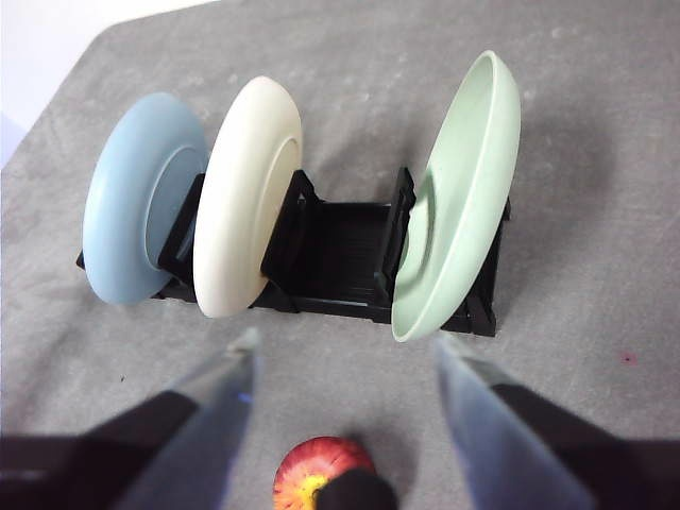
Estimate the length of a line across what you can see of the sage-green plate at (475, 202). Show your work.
Real span ≈ 15.6 cm
Edges: (412, 337), (507, 68)
Apparent span = √((507 - 412)² + (337 - 68)²) = 285 px
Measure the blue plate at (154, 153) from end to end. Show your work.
Real span ≈ 17.8 cm
Edges: (108, 300), (173, 97)
Apparent span = √((173 - 108)² + (300 - 97)²) = 213 px
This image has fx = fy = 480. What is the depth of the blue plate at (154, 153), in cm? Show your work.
Depth = focal length · real span / apparent span = 480 · 17.8 / 213 = 40.1 cm
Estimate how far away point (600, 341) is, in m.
0.334
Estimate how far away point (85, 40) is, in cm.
90.4
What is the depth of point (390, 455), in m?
0.351
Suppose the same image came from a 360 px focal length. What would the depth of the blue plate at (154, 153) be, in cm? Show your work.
Depth = focal length · real span / apparent span = 360 · 17.8 / 213 = 30.1 cm
